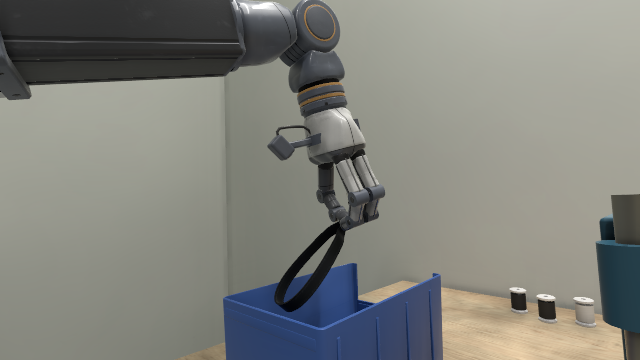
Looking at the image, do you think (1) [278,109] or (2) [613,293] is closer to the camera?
(2) [613,293]

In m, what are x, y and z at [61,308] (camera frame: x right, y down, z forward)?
(-0.962, 0.478, 1.209)

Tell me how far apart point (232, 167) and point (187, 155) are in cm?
21.9

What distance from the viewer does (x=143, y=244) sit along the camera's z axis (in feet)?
4.635

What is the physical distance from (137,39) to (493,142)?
2.406ft

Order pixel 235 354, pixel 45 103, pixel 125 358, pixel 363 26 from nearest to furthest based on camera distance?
1. pixel 235 354
2. pixel 363 26
3. pixel 45 103
4. pixel 125 358

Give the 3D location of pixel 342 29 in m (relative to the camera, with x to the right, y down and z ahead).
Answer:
(0.077, -0.513, 1.109)

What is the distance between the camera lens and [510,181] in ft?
2.374

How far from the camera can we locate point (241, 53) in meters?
0.319

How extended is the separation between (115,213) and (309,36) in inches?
52.27

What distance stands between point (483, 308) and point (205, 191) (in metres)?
1.336

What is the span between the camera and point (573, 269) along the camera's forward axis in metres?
0.639

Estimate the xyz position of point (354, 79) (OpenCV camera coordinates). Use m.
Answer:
(0.113, -0.329, 1.065)

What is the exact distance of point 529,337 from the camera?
0.512m

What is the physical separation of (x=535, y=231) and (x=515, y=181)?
4.42 inches

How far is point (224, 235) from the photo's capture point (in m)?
1.672

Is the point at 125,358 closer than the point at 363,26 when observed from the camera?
No

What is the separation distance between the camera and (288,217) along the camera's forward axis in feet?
4.290

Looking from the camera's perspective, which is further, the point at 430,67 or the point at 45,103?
the point at 45,103

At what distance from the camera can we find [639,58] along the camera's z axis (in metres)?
0.577

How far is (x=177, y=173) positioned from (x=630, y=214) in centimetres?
157.8

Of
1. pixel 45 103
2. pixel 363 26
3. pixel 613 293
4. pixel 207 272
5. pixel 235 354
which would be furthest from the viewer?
pixel 207 272

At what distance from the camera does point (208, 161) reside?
5.390 feet
